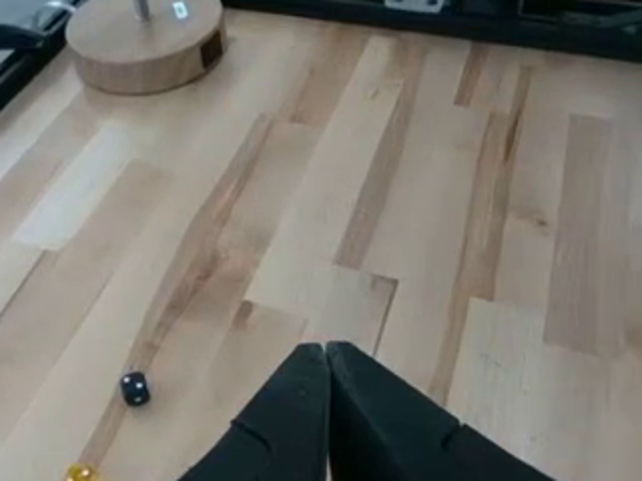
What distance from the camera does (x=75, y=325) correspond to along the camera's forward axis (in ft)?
1.27

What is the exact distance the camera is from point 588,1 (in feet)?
1.94

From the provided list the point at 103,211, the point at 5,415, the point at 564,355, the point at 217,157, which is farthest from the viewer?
the point at 217,157

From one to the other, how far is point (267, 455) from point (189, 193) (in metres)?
0.41

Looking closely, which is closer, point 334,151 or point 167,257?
point 167,257

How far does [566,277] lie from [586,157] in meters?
0.12

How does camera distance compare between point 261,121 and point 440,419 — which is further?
point 261,121

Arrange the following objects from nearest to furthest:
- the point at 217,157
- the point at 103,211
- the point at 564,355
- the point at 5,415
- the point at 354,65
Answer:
the point at 5,415
the point at 564,355
the point at 103,211
the point at 217,157
the point at 354,65

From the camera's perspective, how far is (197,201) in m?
0.46

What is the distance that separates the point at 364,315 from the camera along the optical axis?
0.39 metres

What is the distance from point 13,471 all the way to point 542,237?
13.60 inches

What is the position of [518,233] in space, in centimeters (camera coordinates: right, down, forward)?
(12.7, -0.4, 43.6)

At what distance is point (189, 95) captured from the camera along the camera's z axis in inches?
21.27

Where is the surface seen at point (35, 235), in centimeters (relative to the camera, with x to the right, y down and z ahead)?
(-20.0, -0.4, 43.7)

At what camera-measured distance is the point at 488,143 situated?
0.50 meters

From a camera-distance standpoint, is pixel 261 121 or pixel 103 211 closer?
pixel 103 211

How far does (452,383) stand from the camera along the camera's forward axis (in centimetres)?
36.2

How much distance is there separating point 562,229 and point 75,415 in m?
0.32

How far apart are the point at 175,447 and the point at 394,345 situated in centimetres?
13.5

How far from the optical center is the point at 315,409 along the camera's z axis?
79 millimetres

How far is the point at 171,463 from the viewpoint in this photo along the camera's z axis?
33.1 cm

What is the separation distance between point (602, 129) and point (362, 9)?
23.3cm

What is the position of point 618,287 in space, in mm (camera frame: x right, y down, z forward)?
(178, 29, 405)
